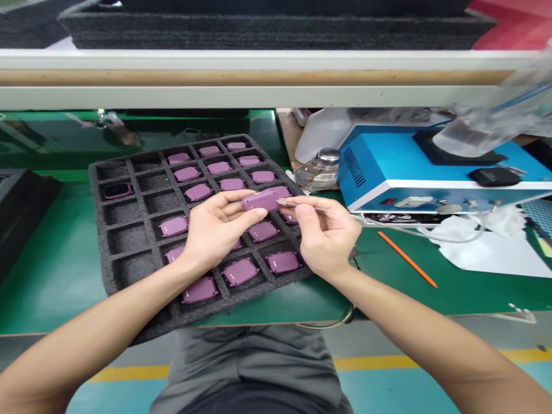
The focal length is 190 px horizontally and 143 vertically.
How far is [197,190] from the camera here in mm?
342

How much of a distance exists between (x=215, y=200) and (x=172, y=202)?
169mm

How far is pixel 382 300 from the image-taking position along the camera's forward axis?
0.243 m

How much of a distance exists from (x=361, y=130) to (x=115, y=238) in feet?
1.592

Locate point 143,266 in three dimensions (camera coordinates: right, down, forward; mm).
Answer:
(-206, 124, 257)

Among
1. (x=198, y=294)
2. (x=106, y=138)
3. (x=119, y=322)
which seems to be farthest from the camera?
(x=106, y=138)

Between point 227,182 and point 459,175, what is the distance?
35.5 centimetres

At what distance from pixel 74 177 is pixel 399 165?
63.3 centimetres

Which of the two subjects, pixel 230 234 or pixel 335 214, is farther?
pixel 335 214

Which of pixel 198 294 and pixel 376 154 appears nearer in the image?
pixel 198 294

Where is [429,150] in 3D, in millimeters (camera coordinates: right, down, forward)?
(228, -113, 328)

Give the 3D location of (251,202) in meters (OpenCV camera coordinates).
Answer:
(-0.032, -0.007, 0.231)

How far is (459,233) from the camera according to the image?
0.387 metres

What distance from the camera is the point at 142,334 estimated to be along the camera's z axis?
0.200m

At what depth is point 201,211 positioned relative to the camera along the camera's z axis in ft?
0.685

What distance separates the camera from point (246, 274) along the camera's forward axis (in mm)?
269

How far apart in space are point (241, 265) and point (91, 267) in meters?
0.258

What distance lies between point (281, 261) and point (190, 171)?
29.3 cm

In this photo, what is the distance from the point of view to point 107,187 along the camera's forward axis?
318 millimetres

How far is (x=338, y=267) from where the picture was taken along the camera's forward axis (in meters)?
0.233

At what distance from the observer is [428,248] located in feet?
1.262

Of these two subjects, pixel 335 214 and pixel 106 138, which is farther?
pixel 106 138

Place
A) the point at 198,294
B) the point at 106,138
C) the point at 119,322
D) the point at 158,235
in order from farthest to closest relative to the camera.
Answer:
the point at 106,138, the point at 158,235, the point at 198,294, the point at 119,322
